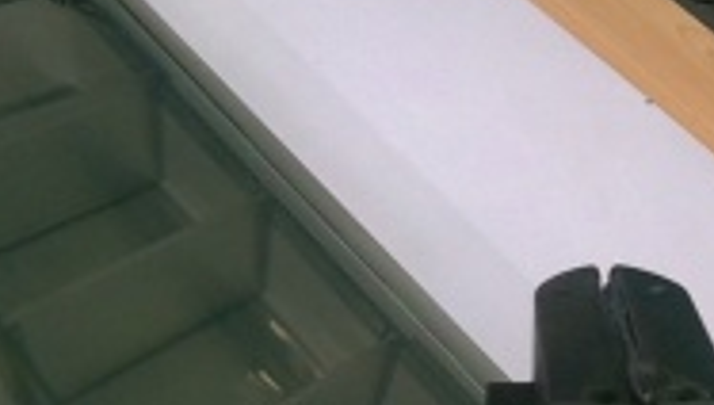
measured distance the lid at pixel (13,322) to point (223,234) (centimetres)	4.9
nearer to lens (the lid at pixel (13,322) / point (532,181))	lid at pixel (13,322)
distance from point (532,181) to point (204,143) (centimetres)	11.3
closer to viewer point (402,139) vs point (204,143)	point (204,143)
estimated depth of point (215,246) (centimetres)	21.1
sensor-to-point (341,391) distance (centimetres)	19.2
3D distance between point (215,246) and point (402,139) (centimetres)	9.9
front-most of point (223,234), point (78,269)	point (223,234)
